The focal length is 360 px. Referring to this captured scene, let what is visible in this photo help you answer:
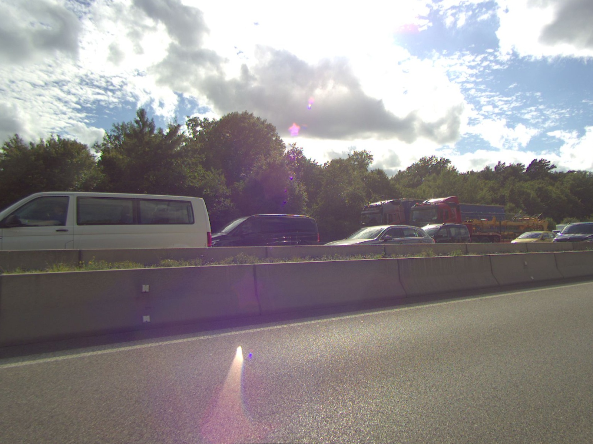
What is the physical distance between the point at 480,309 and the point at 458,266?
2.66 metres

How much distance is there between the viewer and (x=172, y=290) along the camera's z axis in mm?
5376

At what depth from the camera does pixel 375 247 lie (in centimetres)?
954

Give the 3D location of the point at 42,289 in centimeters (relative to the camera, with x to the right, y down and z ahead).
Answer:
(-325, 84, 450)

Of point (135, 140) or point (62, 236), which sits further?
point (135, 140)

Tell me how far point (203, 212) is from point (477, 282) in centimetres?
703

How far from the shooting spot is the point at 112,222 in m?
7.30

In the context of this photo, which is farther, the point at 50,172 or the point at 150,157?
the point at 150,157

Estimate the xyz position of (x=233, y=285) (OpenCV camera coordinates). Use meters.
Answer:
(-1.04, 1.01, 5.93)

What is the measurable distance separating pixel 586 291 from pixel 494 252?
2075 millimetres

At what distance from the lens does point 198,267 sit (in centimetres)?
570

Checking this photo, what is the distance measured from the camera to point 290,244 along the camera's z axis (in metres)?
8.06

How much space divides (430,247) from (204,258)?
7.15 m

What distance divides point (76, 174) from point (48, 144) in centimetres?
472

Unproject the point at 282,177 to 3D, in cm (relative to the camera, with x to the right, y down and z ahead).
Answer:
(-174, -519, 4390)

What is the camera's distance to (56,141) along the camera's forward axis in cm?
3092

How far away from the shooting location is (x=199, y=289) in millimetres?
5611

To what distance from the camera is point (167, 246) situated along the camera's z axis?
666 centimetres

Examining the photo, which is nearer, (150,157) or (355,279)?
(355,279)

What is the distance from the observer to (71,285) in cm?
471

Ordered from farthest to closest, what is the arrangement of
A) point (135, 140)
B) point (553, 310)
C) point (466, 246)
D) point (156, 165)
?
1. point (135, 140)
2. point (156, 165)
3. point (466, 246)
4. point (553, 310)

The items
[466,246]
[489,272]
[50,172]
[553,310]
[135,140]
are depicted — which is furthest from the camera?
[135,140]

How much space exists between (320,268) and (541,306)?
4239 mm
